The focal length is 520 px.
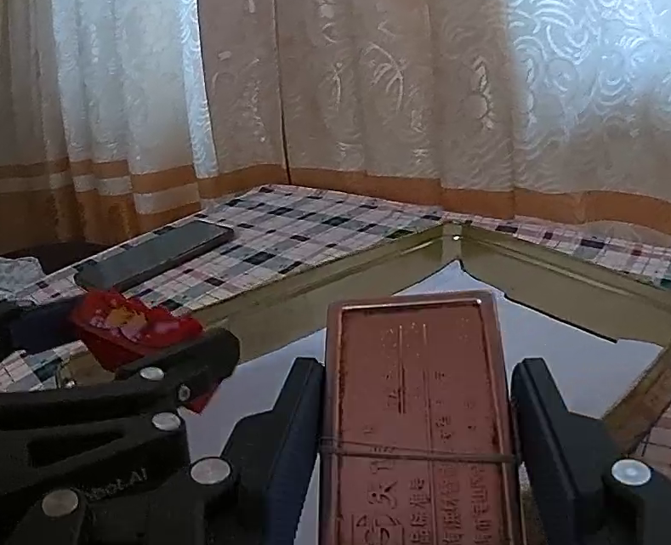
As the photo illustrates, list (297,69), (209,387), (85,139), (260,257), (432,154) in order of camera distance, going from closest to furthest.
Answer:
(209,387), (260,257), (432,154), (297,69), (85,139)

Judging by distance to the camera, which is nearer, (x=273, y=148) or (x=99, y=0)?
(x=273, y=148)

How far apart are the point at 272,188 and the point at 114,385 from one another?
571mm

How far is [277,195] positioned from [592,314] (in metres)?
0.444

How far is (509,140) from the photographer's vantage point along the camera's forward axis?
468 millimetres

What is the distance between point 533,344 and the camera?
297 mm

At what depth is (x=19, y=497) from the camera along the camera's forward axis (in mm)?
90

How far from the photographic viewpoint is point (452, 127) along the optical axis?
0.504 m

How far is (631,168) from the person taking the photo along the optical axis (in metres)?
0.419

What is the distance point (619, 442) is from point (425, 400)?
0.427ft

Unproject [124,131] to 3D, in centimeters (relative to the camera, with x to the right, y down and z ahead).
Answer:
(-34.5, -21.8, 77.2)

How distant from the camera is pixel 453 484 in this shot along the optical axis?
9.8 centimetres

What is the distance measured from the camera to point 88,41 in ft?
2.712

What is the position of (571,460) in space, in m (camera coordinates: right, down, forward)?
(0.038, 0.032, 0.077)

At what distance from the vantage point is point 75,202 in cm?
110.8

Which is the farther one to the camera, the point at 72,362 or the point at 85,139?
the point at 85,139

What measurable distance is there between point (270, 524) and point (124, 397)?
73 millimetres

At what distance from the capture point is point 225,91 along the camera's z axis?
0.652 meters

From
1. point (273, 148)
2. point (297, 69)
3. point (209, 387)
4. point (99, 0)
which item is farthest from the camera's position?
point (99, 0)

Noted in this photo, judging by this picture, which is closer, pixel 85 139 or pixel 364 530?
pixel 364 530

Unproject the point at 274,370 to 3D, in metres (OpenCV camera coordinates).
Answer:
(-0.036, 0.057, 0.300)

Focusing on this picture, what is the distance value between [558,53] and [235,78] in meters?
0.411

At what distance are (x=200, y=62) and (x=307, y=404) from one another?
2.119 ft
